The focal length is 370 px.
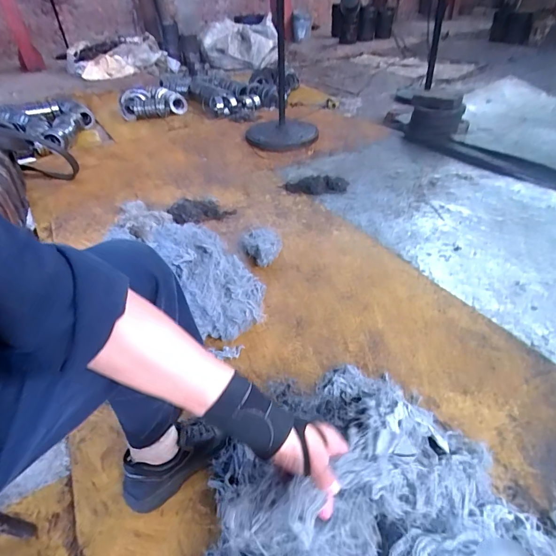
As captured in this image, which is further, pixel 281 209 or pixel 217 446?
pixel 281 209

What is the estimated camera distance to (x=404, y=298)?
3.392ft

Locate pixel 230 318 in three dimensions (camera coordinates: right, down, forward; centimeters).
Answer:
(-12.5, 10.7, 97.9)

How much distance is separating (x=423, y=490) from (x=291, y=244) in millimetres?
948

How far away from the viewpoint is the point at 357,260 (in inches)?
46.31

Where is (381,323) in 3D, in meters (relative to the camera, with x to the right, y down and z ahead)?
(0.272, 0.121, 0.978)

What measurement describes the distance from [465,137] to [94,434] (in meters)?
1.935

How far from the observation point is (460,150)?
5.439 ft

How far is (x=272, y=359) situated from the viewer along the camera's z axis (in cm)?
93.6

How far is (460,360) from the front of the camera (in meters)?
0.874

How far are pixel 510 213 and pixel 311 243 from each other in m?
0.739

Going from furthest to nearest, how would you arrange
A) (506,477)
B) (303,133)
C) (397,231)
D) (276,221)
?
(303,133) → (276,221) → (397,231) → (506,477)

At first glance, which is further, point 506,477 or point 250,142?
point 250,142

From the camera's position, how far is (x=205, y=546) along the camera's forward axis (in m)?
0.630

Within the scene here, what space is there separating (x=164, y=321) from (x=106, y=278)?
0.231 feet

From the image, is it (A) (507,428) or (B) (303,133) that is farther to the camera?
(B) (303,133)

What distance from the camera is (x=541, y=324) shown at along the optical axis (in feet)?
3.073

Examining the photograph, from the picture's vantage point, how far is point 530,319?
0.956 m

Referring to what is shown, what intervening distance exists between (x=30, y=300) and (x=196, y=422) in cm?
51.7

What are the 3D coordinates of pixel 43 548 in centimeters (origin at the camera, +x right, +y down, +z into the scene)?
(-40.5, 46.7, 64.0)

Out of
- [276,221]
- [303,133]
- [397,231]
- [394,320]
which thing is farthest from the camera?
[303,133]

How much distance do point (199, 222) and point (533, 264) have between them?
114.5 centimetres

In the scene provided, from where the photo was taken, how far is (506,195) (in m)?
1.452
